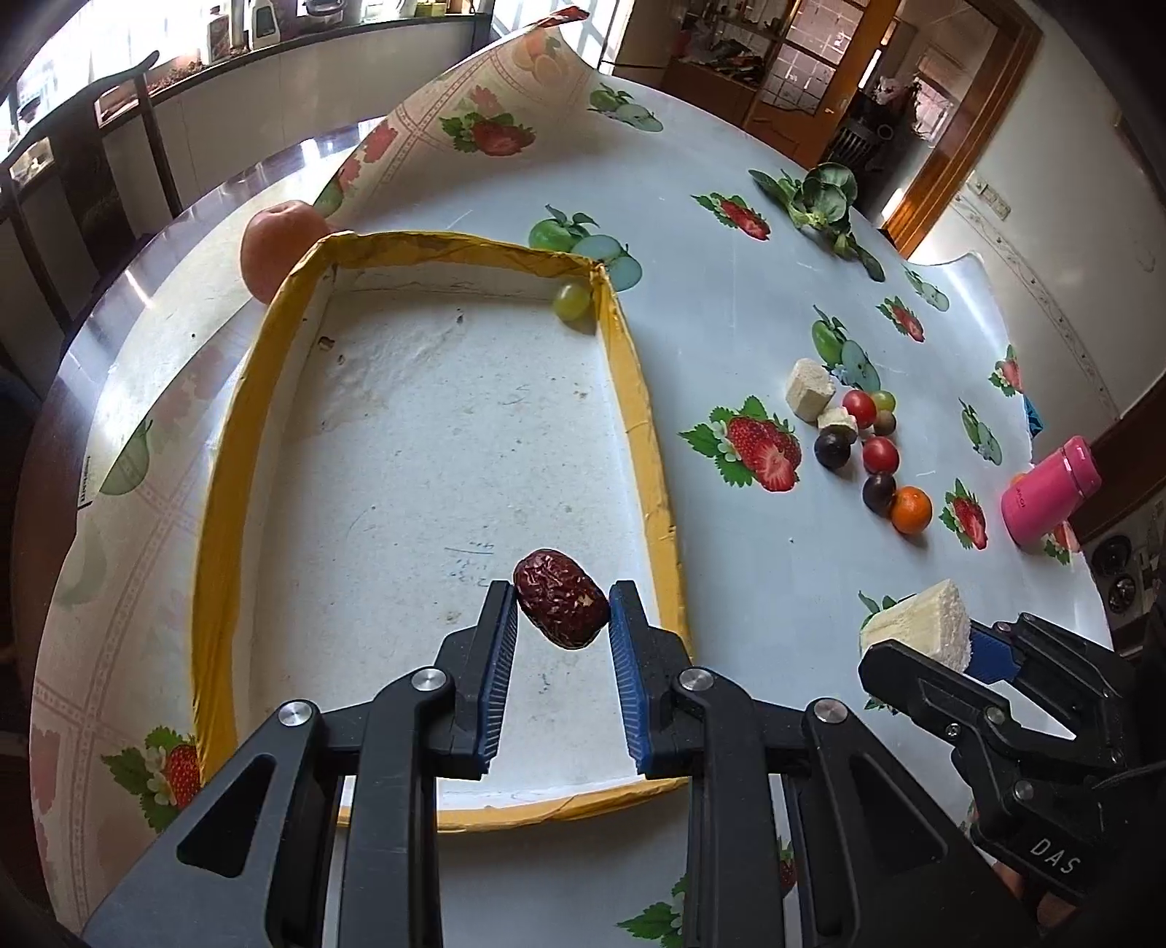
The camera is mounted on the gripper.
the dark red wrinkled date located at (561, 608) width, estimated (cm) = 2
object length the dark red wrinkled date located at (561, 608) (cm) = 3
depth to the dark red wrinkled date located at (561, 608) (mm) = 114
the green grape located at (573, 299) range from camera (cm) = 27
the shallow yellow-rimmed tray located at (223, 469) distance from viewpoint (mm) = 145
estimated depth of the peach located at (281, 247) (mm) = 214
